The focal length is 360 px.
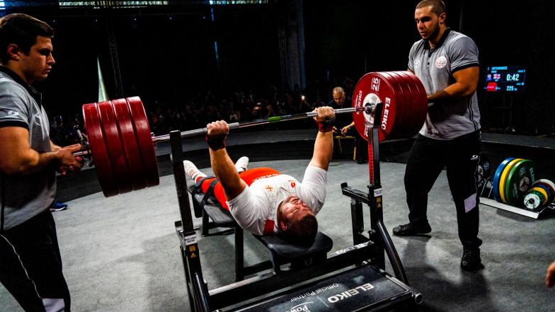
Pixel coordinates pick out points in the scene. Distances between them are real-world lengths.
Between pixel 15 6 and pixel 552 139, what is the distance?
10.0 metres

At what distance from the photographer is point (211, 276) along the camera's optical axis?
93.7 inches

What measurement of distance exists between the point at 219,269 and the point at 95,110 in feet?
4.73

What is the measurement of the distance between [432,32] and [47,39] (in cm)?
196

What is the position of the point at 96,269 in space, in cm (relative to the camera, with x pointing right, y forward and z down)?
(-130, 259, 82)

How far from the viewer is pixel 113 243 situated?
3.02 meters

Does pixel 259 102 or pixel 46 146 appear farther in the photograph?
pixel 259 102

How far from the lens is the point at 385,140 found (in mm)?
2145

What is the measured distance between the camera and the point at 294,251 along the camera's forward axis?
1743mm

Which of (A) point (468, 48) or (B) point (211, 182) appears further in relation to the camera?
(B) point (211, 182)

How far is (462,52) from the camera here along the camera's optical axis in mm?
2010

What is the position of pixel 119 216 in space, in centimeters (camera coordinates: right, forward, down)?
(-160, 364, 62)

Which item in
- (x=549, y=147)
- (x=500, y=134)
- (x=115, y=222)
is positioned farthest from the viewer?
(x=500, y=134)

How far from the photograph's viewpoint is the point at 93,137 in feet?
4.51

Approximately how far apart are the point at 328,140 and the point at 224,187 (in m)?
0.70

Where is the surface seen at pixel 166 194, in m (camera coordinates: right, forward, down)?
(-1.31, 4.22, 0.46)

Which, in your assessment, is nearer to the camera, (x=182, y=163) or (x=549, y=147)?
(x=182, y=163)

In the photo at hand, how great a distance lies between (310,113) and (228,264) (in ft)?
4.09

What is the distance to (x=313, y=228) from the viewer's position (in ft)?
5.82

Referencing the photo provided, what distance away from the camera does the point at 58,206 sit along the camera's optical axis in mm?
3998

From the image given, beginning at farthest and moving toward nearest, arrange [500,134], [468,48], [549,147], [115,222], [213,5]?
[213,5] > [500,134] > [549,147] > [115,222] > [468,48]

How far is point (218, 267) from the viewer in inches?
97.8

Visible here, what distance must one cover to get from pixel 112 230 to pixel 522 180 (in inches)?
141
